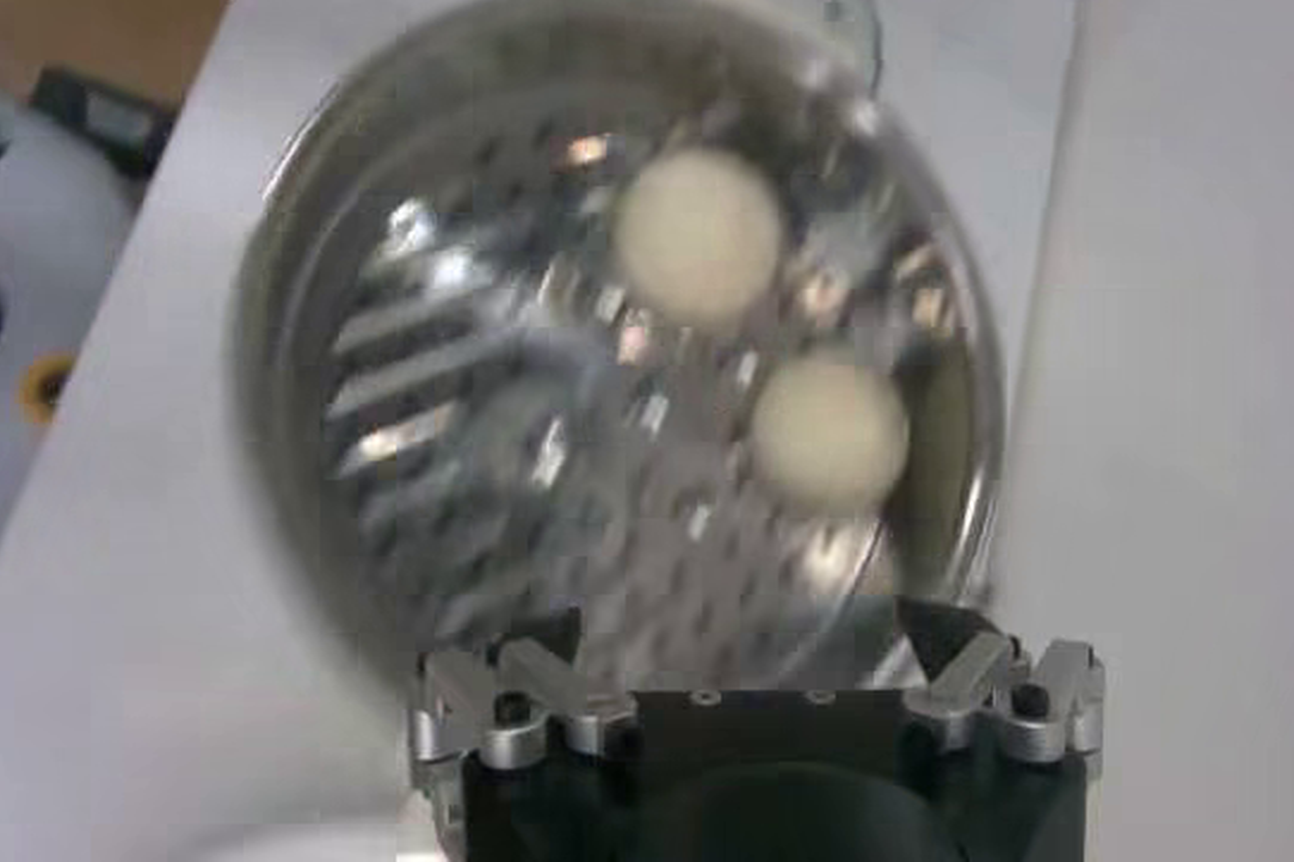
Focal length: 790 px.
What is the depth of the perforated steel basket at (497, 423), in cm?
30.4
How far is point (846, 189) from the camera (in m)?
0.365
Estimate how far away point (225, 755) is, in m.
0.405
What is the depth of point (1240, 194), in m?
0.513
